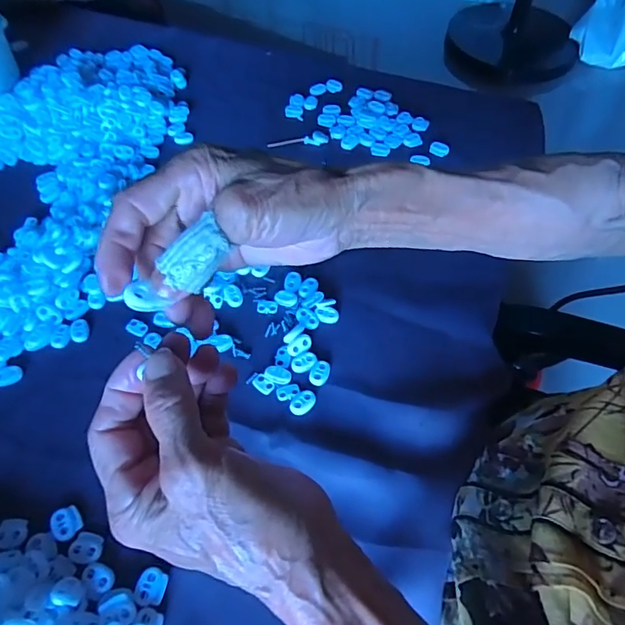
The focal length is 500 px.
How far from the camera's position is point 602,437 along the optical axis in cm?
30.7

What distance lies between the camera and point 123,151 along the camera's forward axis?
0.558 m

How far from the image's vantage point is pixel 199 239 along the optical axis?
21.7cm

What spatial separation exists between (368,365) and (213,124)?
1.178 ft

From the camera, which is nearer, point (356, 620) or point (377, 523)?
point (356, 620)

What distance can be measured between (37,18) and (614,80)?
5.177 ft

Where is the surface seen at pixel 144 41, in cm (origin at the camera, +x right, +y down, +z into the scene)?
(-23.7, -38.2, 70.2)

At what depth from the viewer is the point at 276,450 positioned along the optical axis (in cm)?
37.9

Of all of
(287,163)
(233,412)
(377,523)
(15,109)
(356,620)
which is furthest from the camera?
(15,109)

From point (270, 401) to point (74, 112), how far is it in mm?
419

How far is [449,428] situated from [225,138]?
417 millimetres

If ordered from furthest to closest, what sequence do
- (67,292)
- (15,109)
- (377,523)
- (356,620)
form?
(15,109) → (67,292) → (377,523) → (356,620)

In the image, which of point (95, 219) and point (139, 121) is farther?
point (139, 121)

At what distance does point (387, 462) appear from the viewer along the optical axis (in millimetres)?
374

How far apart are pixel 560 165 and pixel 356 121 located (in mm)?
335

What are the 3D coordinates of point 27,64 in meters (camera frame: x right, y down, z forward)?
(-0.384, -0.336, 0.678)

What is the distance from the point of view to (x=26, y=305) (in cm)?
44.0

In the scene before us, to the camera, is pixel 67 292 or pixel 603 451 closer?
pixel 603 451

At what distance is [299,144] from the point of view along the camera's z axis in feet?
1.913

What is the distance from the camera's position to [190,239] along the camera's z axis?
22.0 cm

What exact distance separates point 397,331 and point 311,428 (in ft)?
0.389

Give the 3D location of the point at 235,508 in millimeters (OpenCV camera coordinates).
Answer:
(-29, 75, 193)

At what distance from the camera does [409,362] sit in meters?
0.431
